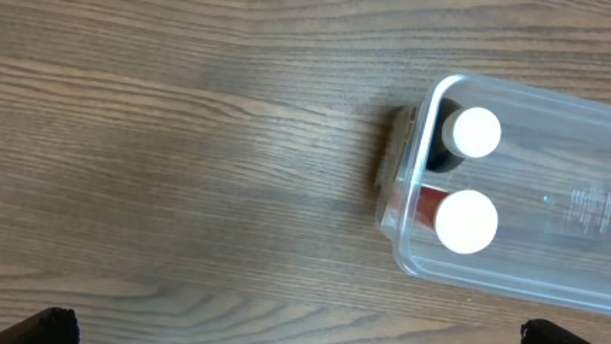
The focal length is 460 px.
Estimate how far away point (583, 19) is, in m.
0.40
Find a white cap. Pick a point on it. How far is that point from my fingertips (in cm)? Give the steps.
Where the fingertips would meet: pixel (291, 335), depth ≈ 9.5 cm
White cap: pixel (466, 222), depth ≈ 24.8 cm
Ahead = object depth − fingertip depth = 24.8 − 9.5 = 15.3 cm
Right of the fingertips ≈ 9.3 cm
Down from the fingertips ≈ -0.7 cm
Total distance = √(ahead² + right² + down²) = √(15.3² + 9.3² + (-0.7)²) = 17.9 cm
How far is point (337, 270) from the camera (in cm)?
38.5
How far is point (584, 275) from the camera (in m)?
0.41
